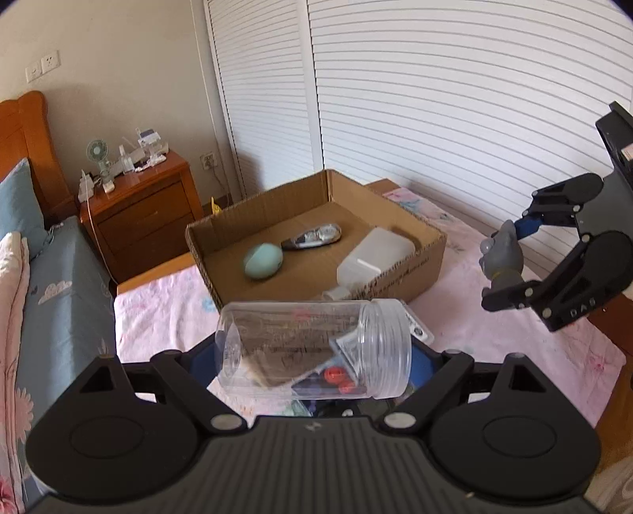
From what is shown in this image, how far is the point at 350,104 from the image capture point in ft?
2.169

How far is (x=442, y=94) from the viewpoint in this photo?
1.512 ft

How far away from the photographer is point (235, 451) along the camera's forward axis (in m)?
0.049

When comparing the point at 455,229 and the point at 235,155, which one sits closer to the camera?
the point at 455,229

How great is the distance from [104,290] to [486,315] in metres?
1.049

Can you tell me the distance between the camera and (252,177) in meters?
1.445

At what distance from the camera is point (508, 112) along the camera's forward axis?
37.6 centimetres

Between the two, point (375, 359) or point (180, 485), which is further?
point (375, 359)

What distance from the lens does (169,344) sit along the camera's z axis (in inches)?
12.99

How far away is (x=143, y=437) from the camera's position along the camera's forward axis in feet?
0.157

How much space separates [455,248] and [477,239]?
0.048 meters

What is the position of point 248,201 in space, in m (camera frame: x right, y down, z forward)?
(-0.096, -0.095, 0.424)

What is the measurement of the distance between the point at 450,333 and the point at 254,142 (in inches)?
47.33

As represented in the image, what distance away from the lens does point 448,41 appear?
14.85 inches

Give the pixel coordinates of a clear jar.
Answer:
(313, 348)

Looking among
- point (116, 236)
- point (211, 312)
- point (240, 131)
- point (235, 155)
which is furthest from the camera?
point (235, 155)

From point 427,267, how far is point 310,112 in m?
0.672

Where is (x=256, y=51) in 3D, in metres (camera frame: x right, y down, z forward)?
(-0.203, -0.780, 0.853)
